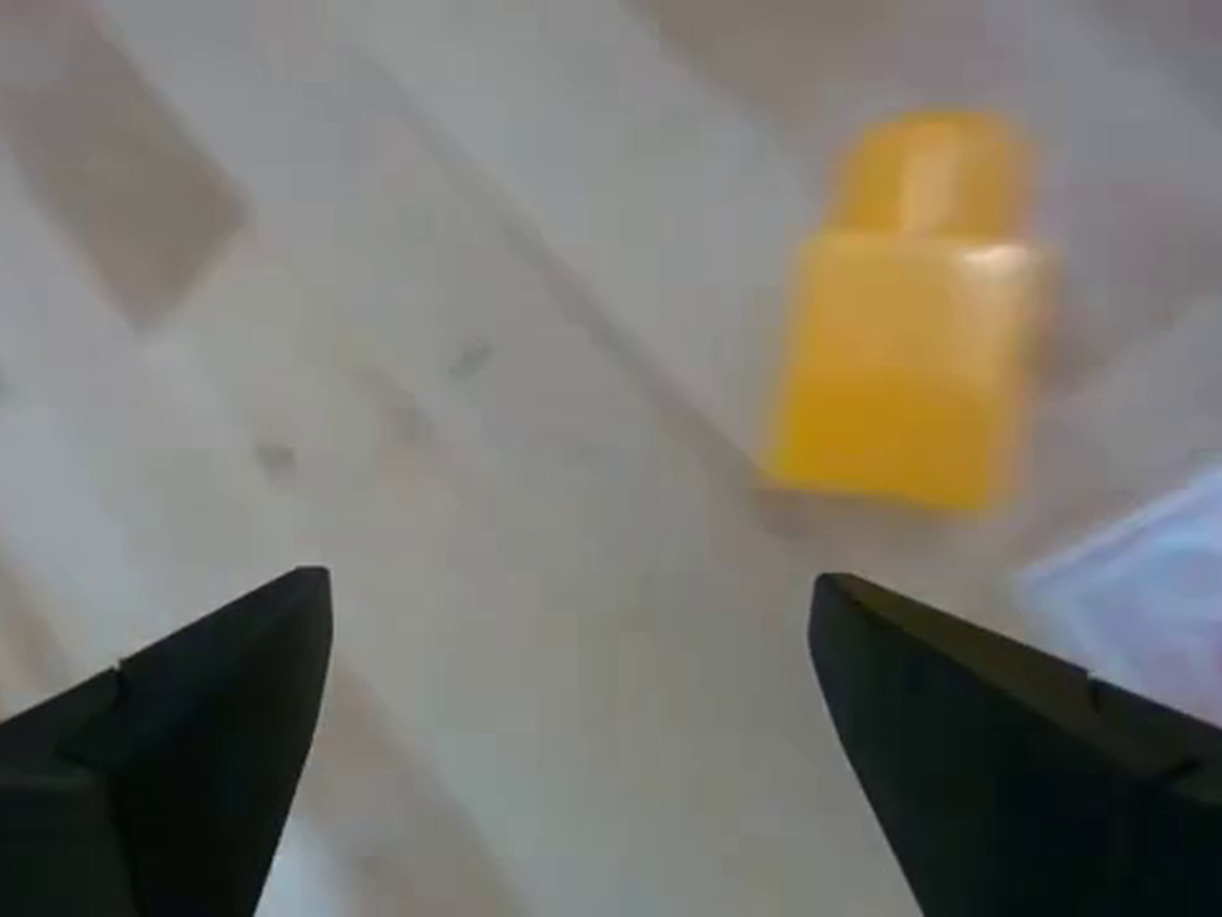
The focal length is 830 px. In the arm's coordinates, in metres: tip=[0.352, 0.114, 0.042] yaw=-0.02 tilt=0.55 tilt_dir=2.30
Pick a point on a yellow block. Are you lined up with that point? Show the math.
Yellow block: pixel (922, 314)
Where the gripper would land: (664, 569)
Offset right in the image ≈ 0.042 m
Offset up in the image ≈ 0.039 m
Image right, in the arm's axes = (cos(yaw), sin(yaw)) = (cos(-0.02), sin(-0.02)) = (1.000, -0.020)
Image up, in the arm's axes = (-sin(yaw), cos(yaw)) = (0.020, 1.000)
Move = offset right × image right + offset up × image up = 0.042 × (1.000, -0.020) + 0.039 × (0.020, 1.000) = (0.043, 0.038) m
Target = tip + move = (0.352, 0.114) + (0.043, 0.038) = (0.395, 0.152) m
Length of the move = √(0.043² + 0.038²) = 0.057 m
Lined up (within 0.02 m)? 0.057 ≥ 0.02, so no
